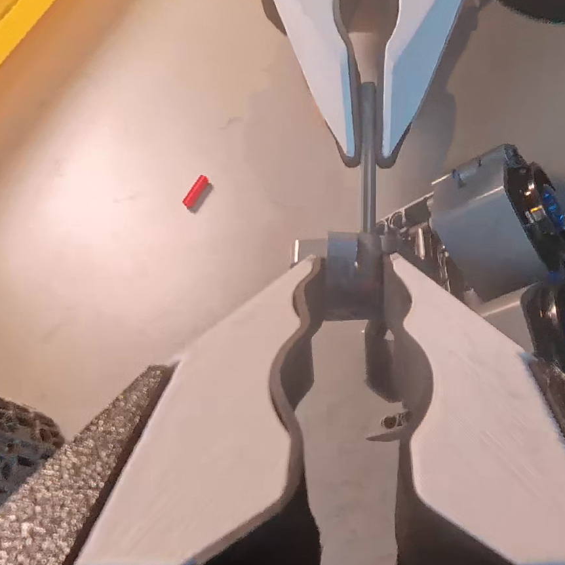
Q1. What depth would a depth sensor at the camera report for the surface at (507, 301)?
A1. Approximately 12.8 centimeters.

Q2. Give me the depth of the surface at (132, 290).
A2. I'd say 22.8 centimeters.

Q3. Tell me by how much the surface at (508, 187) is farther from the camera than the surface at (49, 537).
A3. It's 6.3 centimeters deeper.

